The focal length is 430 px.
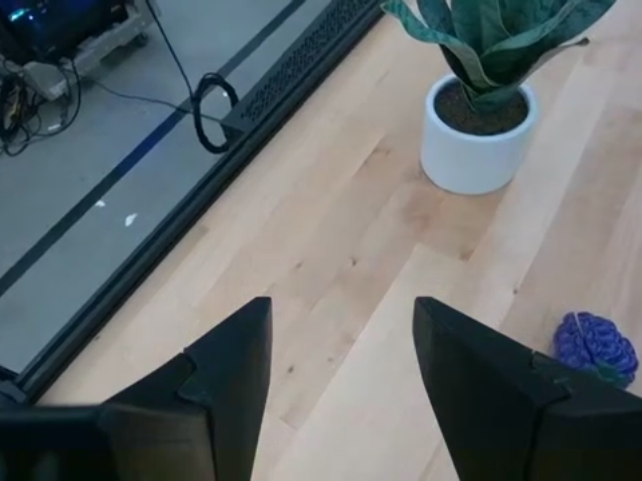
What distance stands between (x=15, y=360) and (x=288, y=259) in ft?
4.88

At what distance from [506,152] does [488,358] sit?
13.64 inches

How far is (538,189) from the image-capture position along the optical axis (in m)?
0.42

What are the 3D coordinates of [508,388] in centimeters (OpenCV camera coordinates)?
(2.9, 2.3, 6.6)

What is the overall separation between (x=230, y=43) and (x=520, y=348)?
2.37 metres

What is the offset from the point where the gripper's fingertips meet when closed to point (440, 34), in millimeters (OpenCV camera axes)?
(67, -148, 160)

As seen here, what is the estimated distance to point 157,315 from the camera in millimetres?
400

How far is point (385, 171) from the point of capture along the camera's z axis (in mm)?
452

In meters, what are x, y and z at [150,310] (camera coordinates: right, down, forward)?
(-0.162, 0.067, 0.404)

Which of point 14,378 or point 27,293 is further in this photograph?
point 27,293

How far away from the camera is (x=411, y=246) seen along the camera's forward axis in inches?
15.86

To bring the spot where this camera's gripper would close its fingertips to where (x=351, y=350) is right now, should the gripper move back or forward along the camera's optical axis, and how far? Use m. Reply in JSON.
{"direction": "forward", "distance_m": 0.248}

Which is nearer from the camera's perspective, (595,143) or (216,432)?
(216,432)

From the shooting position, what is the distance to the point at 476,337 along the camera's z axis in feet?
0.27

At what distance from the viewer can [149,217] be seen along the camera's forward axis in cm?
167.5

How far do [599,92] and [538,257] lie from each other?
22.3cm

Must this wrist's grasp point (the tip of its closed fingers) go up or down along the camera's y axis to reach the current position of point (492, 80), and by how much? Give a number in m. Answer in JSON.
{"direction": "up", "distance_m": 0.138}

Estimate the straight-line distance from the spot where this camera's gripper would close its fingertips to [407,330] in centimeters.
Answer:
26.5

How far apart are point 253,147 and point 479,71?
0.828ft

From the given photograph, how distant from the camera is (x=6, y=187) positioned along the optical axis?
1.89 metres

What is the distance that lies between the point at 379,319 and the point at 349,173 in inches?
6.53

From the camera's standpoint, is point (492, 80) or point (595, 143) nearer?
point (492, 80)

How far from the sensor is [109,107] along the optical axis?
6.817ft

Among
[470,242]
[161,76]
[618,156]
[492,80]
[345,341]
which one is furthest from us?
[161,76]

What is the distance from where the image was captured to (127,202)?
1.73 m

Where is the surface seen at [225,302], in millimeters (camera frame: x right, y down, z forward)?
(-89, 58, 398)

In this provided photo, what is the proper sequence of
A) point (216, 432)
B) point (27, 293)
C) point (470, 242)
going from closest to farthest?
point (216, 432) < point (470, 242) < point (27, 293)
